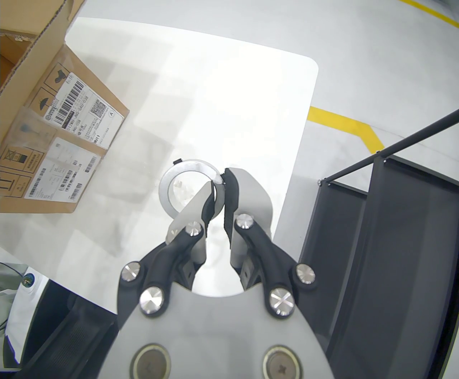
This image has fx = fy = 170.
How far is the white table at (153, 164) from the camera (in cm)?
34.3
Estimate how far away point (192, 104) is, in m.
0.342
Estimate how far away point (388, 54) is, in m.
1.039
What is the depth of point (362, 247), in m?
0.472
